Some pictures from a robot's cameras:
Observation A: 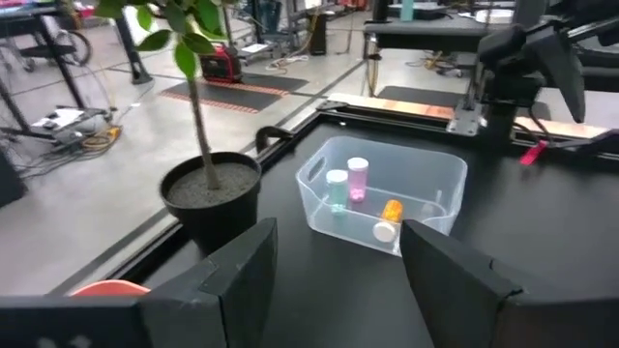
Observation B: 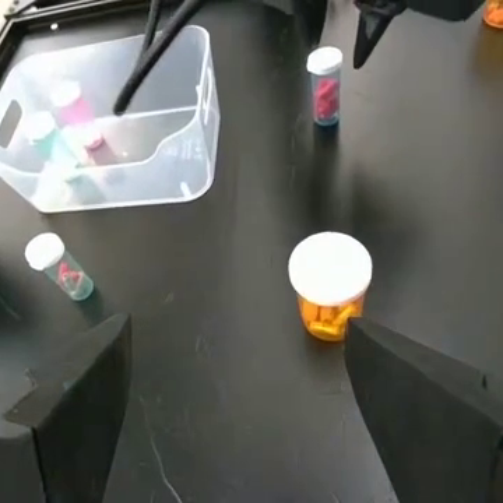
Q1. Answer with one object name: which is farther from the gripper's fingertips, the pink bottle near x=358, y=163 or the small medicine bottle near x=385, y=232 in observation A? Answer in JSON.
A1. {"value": "pink bottle"}

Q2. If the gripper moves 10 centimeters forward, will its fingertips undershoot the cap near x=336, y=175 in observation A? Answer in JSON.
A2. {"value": true}

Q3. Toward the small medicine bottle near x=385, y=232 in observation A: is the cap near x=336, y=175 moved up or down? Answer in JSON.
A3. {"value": "down"}

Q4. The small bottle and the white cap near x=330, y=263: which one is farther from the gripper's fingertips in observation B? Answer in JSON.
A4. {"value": "small bottle"}

